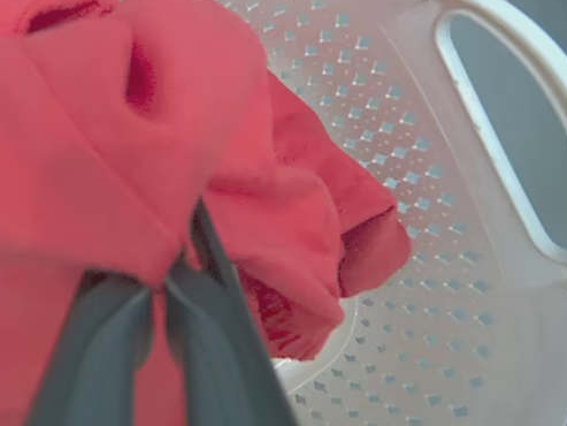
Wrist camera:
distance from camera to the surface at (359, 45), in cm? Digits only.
24.9

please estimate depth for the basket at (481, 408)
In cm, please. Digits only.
23.6

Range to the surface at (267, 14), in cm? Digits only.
25.4

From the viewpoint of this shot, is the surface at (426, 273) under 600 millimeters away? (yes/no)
Yes

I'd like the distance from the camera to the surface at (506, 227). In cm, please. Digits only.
23.5

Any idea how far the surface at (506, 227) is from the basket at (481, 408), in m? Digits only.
0.069

